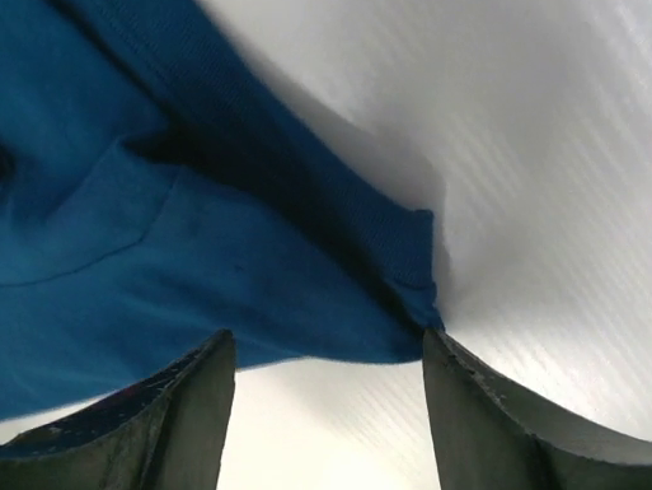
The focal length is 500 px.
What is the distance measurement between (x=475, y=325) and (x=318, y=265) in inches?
2.11

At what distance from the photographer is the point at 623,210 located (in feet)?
0.381

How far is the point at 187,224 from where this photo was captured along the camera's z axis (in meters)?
0.153

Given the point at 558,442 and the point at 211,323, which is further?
the point at 211,323

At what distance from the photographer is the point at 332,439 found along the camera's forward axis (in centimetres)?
22.3

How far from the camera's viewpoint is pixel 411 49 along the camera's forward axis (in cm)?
11.4

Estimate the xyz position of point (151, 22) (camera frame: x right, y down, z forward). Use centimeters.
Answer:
(-4.3, -5.6, 12.7)

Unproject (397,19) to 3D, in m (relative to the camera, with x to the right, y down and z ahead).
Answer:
(0.016, -0.050, 0.112)

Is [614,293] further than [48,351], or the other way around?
[48,351]

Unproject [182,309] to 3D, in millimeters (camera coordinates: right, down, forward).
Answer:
(-50, 23, 173)

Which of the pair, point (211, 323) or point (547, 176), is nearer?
point (547, 176)

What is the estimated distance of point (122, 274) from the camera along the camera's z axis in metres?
0.175

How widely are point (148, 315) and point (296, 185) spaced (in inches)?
3.37

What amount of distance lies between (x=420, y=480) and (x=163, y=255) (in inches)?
5.99

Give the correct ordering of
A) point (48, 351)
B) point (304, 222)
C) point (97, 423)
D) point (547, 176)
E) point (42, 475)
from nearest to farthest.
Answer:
point (42, 475)
point (97, 423)
point (547, 176)
point (304, 222)
point (48, 351)

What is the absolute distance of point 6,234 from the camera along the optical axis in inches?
6.94

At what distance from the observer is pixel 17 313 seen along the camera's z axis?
8.82 inches

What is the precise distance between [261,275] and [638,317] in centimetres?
10.9

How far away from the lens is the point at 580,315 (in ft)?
0.451

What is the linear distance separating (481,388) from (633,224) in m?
0.061

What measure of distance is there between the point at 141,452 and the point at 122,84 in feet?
0.344

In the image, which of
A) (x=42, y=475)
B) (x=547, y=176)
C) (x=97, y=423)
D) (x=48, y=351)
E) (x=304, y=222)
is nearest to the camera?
(x=42, y=475)

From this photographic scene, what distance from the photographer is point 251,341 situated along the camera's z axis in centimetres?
17.6
